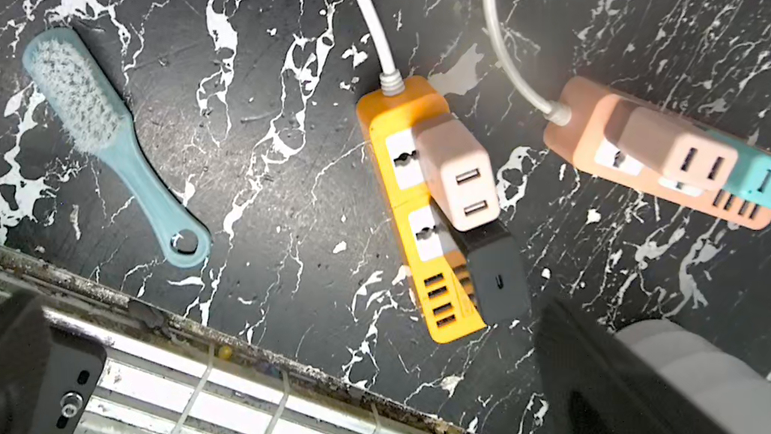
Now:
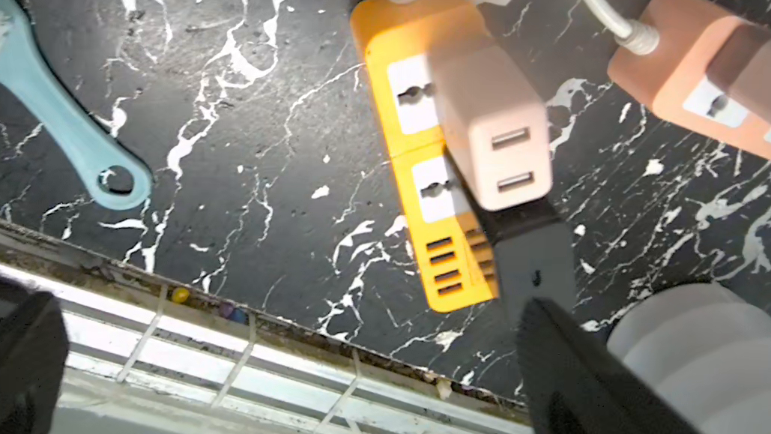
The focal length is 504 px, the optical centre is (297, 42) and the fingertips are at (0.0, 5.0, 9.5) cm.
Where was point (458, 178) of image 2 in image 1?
[443, 221]
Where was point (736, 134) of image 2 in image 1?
[639, 181]
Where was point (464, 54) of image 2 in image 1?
[436, 125]
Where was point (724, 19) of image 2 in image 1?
[610, 95]
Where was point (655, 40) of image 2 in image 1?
[568, 114]
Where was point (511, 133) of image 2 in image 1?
[468, 173]
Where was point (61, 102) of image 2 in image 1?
[149, 179]
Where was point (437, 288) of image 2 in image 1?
[436, 321]
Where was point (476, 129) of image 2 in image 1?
[444, 171]
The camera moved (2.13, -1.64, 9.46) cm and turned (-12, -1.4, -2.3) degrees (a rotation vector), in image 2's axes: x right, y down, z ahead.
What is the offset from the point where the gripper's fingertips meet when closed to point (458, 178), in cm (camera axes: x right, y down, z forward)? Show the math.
Match in image 1: (443, 221)
Lens distortion: small, but non-square pixels can throw off triangulation
Depth ≈ 20.6 cm
Right of the camera ≈ 6.6 cm
Down from the camera ≈ 5.2 cm
From the fingertips = (right, down, depth) - fingertips = (6.6, 5.2, 20.6) - (0.0, 5.0, 9.5) = (6.6, 0.2, 11.1) cm
Between the fingers? no
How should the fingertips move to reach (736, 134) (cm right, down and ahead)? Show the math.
Match in image 1: (639, 181)
Lens distortion: small
Corrected for the turn = (639, 181) rotated by (12, 1.4, 2.3) degrees = (640, 87)
Disparity in x = 640 - 736 = -96 px
Pixels from centre = 640 - 297 = 343 px
Depth = (focal length * move right - pixels from centre * move ahead) / disparity = (504 * 2.13 - 343 * 9.46) / (-96) = (1073.52 - 3244.78) / (-96) = -2171.26 / (-96) = 22.6 cm
Right of the camera ≈ 19.8 cm
Down from the camera ≈ 3.9 cm
From the fingertips = (right, down, depth) - fingertips = (19.8, 3.9, 22.6) - (0.0, 5.0, 9.5) = (19.8, -1.1, 13.1) cm
Between the fingers? no
